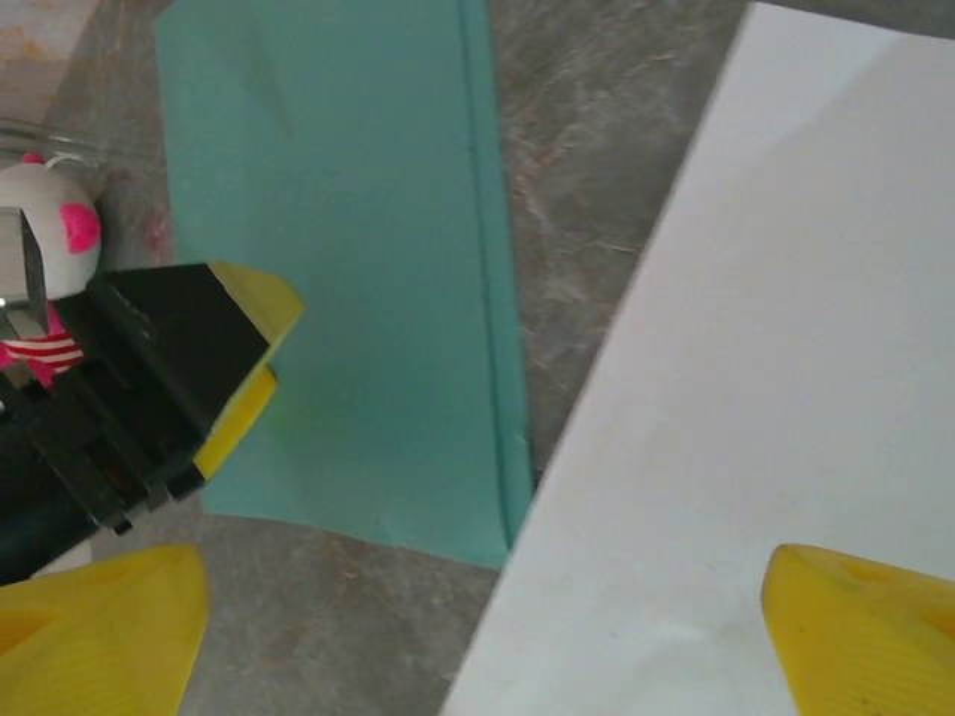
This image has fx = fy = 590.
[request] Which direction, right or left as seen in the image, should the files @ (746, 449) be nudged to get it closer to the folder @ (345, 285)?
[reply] left
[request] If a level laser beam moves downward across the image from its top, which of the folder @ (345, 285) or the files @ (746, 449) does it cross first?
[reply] the folder
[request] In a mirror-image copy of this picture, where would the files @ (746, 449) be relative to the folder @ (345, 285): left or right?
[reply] left
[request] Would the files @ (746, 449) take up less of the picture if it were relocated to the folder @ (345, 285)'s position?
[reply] yes
